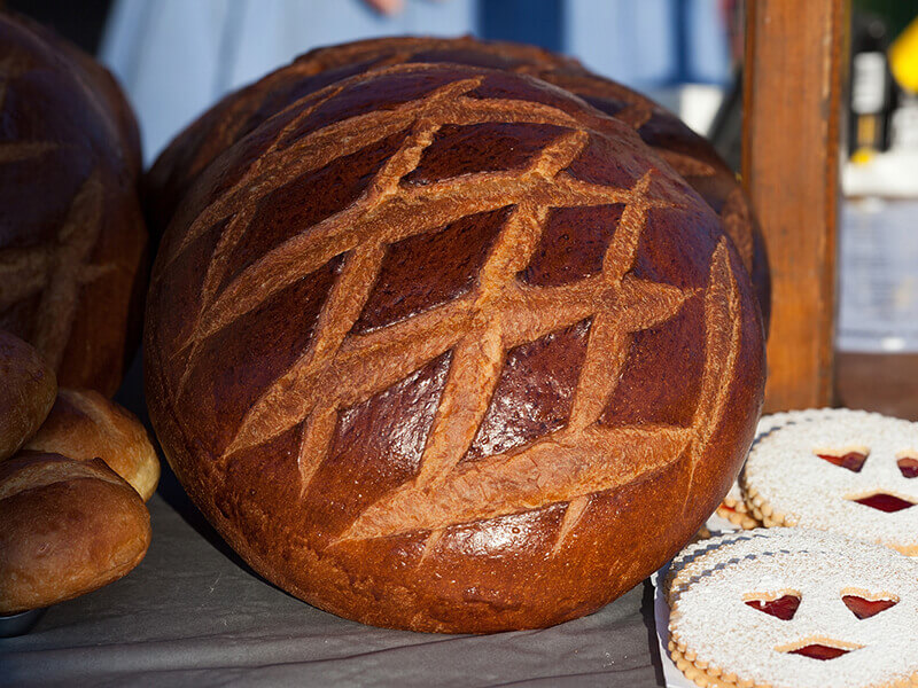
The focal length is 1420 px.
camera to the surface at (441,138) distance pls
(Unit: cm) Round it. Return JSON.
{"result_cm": 71}
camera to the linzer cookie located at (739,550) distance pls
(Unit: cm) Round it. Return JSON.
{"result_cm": 72}
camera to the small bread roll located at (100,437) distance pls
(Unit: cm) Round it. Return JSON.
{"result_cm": 74}
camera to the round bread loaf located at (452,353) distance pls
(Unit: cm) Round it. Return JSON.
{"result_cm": 65}
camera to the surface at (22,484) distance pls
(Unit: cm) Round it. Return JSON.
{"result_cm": 66}
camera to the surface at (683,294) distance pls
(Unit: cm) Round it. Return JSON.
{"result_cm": 69}
